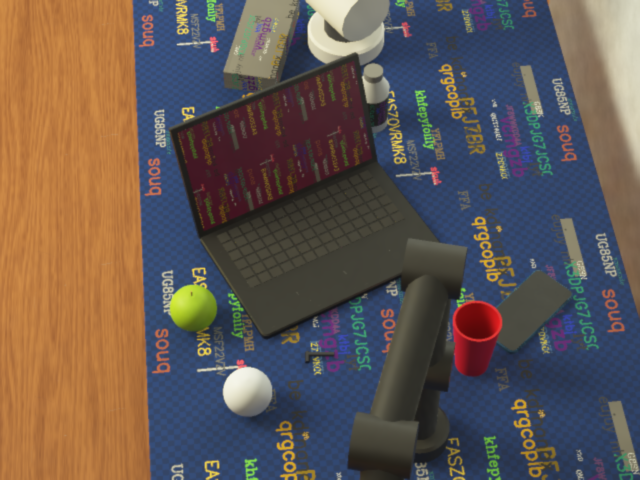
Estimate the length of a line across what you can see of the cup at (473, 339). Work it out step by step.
Real size: about 5.8 cm
Edge pixels: (454, 339), (497, 339)
Size in pixels = 497 - 454 = 43 px
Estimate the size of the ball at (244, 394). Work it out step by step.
Real size: about 6.5 cm
Edge pixels: (231, 409), (264, 375)
Size in pixels = sqrt((264 - 231)^2 + (409 - 375)^2) = 47 px
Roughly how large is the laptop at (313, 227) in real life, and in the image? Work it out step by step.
Real size: about 33.2 cm
Edge pixels: (254, 93), (346, 301)
Size in pixels = sqrt((346 - 254)^2 + (301 - 93)^2) = 227 px
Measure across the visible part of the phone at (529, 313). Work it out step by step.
Real size: about 6.8 cm
Edge pixels: (510, 294), (542, 326)
Size in pixels = sqrt((542 - 510)^2 + (326 - 294)^2) = 45 px
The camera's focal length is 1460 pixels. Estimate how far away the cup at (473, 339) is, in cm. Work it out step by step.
Distance from the camera = focal length * real size / size in pixels = 1460 * 5.8 / 43 = 196.9 cm
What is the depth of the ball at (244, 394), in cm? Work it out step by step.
Distance from the camera = focal length * real size / size in pixels = 1460 * 6.5 / 47 = 201.9 cm
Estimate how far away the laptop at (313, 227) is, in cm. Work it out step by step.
Distance from the camera = focal length * real size / size in pixels = 1460 * 33.2 / 227 = 213.5 cm
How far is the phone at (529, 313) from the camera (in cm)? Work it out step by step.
Distance from the camera = focal length * real size / size in pixels = 1460 * 6.8 / 45 = 220.6 cm
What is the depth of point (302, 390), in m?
2.042
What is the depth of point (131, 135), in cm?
333.7
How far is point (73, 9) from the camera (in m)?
3.592
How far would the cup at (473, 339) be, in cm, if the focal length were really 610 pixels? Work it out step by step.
Distance from the camera = focal length * real size / size in pixels = 610 * 5.8 / 43 = 82.3 cm
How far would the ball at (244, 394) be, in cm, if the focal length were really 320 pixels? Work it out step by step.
Distance from the camera = focal length * real size / size in pixels = 320 * 6.5 / 47 = 44.3 cm
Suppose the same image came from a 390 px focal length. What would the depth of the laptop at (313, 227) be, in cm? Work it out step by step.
Distance from the camera = focal length * real size / size in pixels = 390 * 33.2 / 227 = 57.0 cm
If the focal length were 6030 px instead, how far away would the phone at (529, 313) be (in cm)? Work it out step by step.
Distance from the camera = focal length * real size / size in pixels = 6030 * 6.8 / 45 = 911.2 cm
